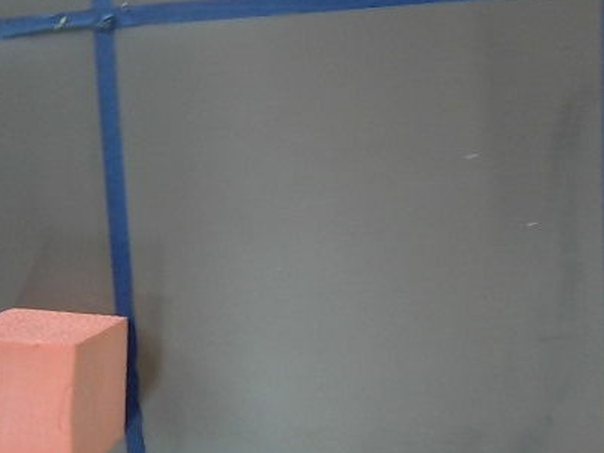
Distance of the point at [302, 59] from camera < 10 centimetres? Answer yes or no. No
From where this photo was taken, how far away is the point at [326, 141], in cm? 33.3 centimetres
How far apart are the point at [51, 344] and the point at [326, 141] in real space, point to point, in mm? 152 millimetres
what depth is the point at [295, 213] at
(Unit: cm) 33.7 centimetres
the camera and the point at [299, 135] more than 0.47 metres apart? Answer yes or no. No
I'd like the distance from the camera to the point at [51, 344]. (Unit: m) 0.293 metres
